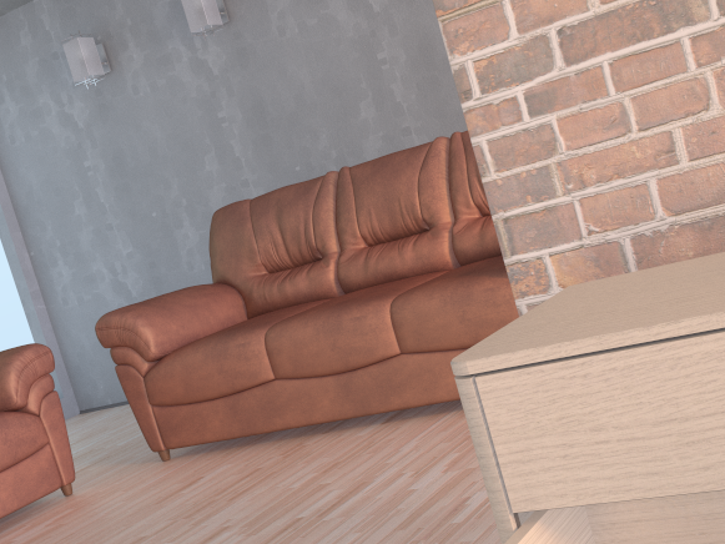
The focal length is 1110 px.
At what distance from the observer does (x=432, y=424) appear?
3767 millimetres

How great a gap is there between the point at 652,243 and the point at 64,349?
616 cm

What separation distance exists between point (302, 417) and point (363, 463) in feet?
2.26

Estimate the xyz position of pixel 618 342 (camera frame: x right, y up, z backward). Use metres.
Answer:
(0.23, -0.06, -1.00)

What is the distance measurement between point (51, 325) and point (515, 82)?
6094 mm

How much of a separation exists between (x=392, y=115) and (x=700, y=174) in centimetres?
434

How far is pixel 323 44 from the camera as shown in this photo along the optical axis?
5.78 meters

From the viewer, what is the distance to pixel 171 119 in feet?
20.8

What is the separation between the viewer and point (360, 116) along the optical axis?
576cm

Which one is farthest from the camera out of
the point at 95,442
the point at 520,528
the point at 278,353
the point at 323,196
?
the point at 95,442

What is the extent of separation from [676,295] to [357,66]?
15.5 feet

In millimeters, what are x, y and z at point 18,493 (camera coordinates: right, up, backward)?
(-1298, -836, -4168)

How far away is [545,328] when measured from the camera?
3.73 ft

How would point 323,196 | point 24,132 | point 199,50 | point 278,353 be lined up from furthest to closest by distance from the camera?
point 24,132, point 199,50, point 323,196, point 278,353

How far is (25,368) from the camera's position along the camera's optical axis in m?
4.33

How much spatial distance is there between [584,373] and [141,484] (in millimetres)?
3431

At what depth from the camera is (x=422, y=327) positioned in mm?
3795

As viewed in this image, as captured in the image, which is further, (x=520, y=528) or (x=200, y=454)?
(x=200, y=454)

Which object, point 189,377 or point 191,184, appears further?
point 191,184

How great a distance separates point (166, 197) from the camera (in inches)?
255

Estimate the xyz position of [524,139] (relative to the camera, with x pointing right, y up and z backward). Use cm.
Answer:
(22, 18, -149)

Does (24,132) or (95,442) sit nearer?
(95,442)

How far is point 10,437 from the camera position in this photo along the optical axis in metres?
4.17
